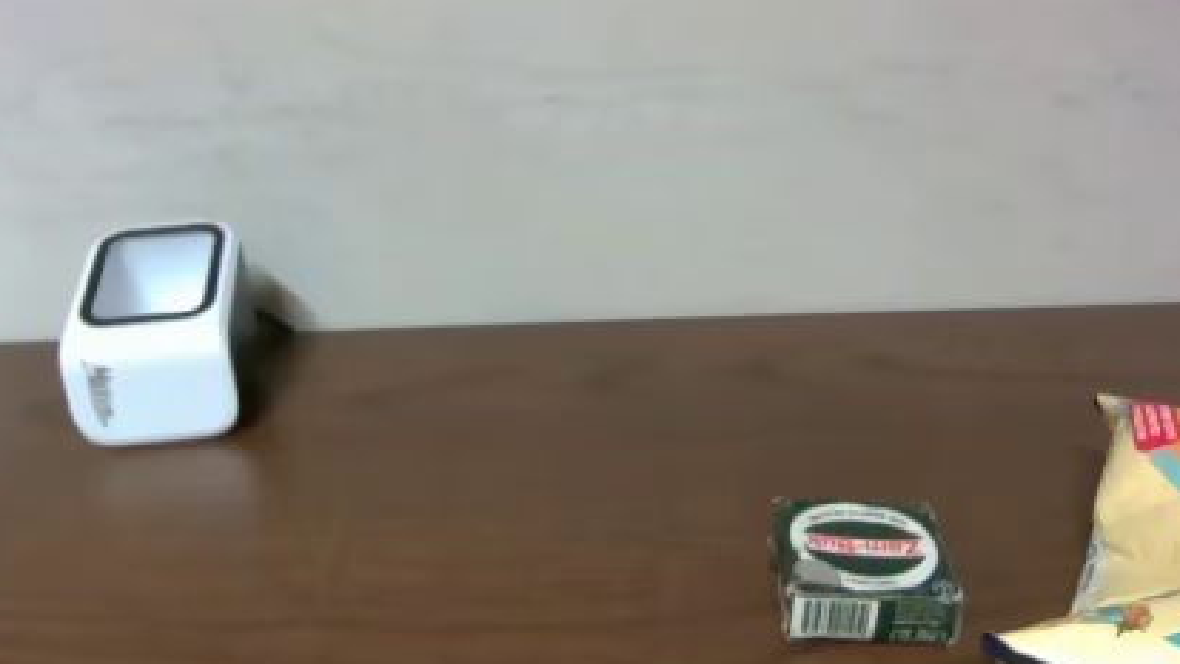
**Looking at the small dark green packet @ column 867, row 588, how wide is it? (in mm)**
65

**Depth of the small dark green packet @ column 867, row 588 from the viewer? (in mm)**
338

